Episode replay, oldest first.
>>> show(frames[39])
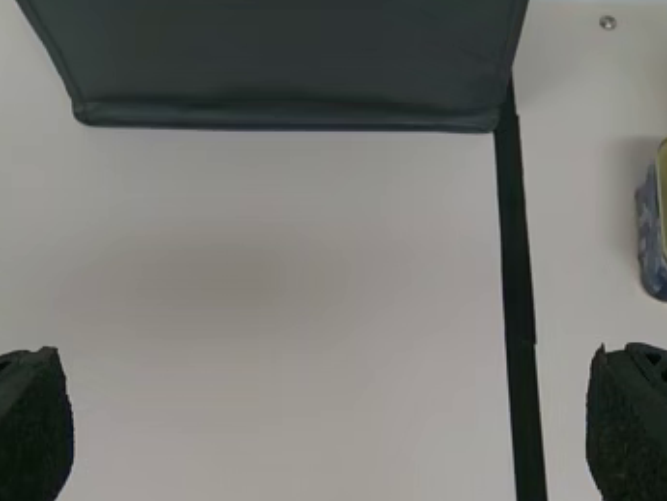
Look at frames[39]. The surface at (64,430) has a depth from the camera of 11.5 centimeters.
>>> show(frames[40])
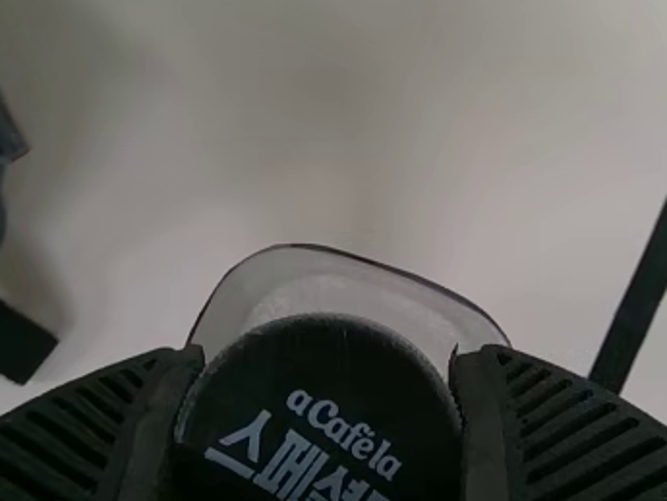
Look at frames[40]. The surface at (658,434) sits 8.6 centimeters from the camera.
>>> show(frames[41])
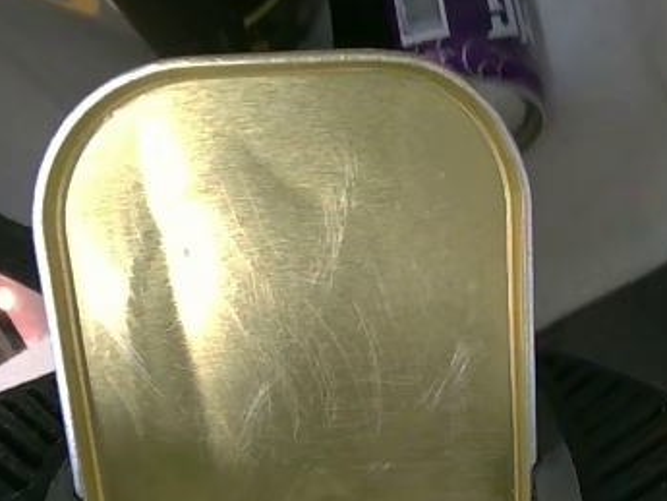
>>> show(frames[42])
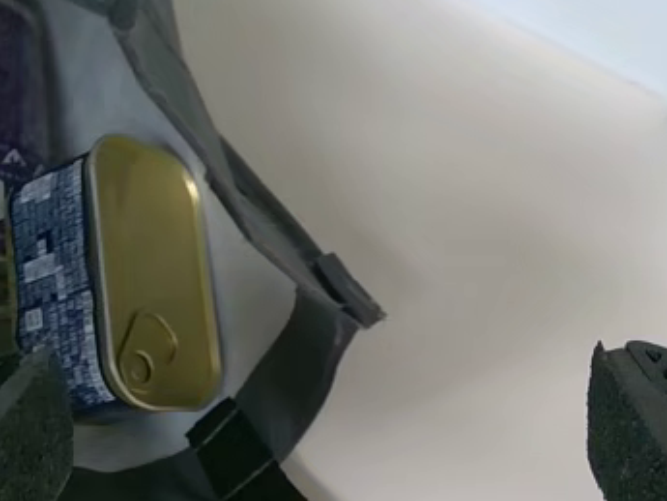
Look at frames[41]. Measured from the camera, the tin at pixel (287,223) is 8.6 centimeters away.
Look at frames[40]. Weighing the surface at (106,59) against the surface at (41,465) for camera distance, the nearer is the surface at (41,465).
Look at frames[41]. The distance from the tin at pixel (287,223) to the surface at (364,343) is 1.6 centimeters.
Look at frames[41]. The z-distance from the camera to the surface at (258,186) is 8.6 centimeters.
